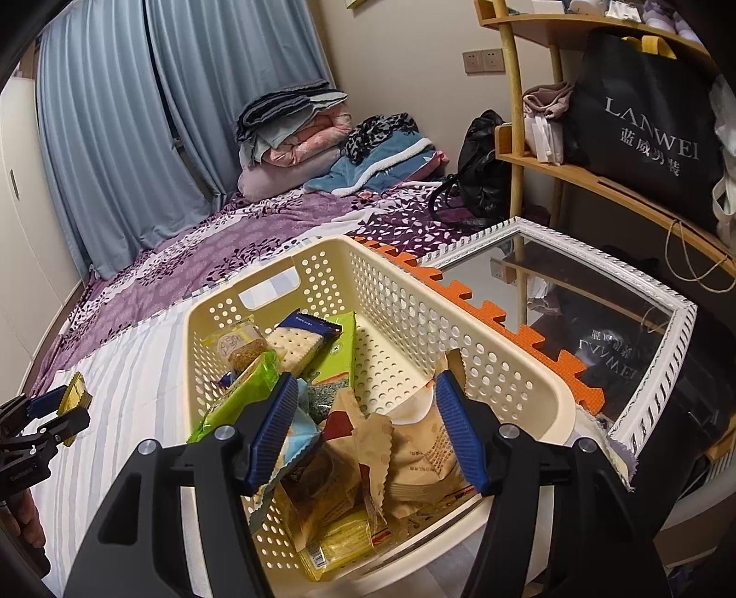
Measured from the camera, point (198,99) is 103.0 cm away.
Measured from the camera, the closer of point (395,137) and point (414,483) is point (414,483).
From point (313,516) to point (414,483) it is 8.5 cm.
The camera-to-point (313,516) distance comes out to 14.0 cm.
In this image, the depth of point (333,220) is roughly 87.1 cm.
